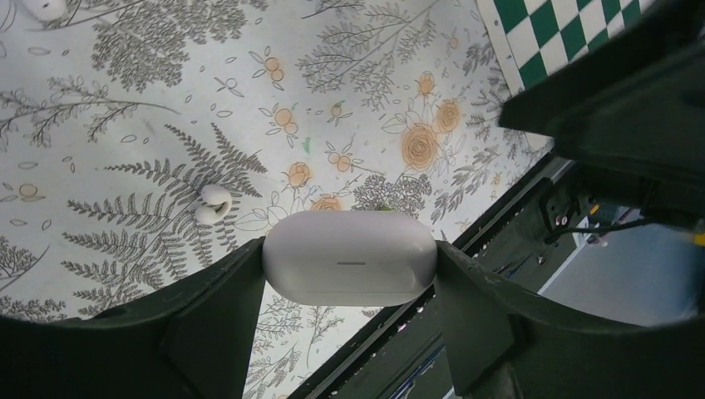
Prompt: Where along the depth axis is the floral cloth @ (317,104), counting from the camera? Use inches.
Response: 10.7 in

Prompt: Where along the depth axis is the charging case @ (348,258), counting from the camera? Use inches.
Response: 4.9 in

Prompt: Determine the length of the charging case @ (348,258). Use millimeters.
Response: 63 mm

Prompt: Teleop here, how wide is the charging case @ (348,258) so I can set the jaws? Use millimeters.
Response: 35 mm

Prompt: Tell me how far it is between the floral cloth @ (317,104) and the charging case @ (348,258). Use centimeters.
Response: 17.6 cm

